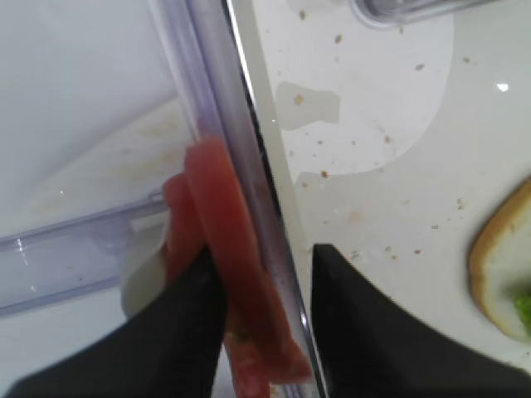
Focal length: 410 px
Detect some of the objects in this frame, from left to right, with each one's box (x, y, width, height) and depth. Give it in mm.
clear plastic container: [0, 0, 324, 397], 145 mm
red crab stick: [185, 137, 126, 246], 99 mm
bread slice: [469, 180, 62, 162], 177 mm

